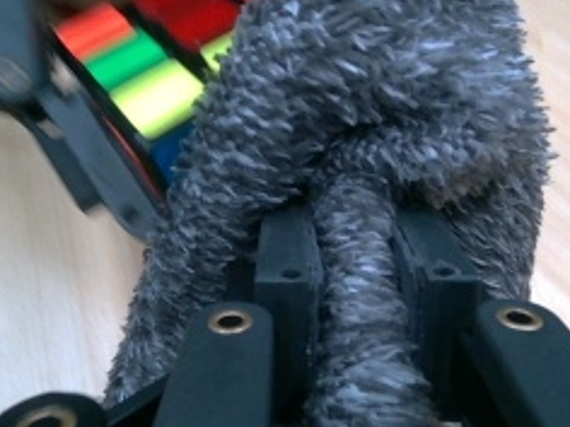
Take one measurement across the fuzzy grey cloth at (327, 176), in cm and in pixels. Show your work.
Physical span ≈ 6.8 cm
Edge pixels: (191, 134), (534, 241)
Span in pixels = sqrt((534 - 191)^2 + (241 - 134)^2) = 359 px
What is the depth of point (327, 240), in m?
0.090
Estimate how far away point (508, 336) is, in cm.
6.6
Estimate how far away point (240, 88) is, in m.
0.088
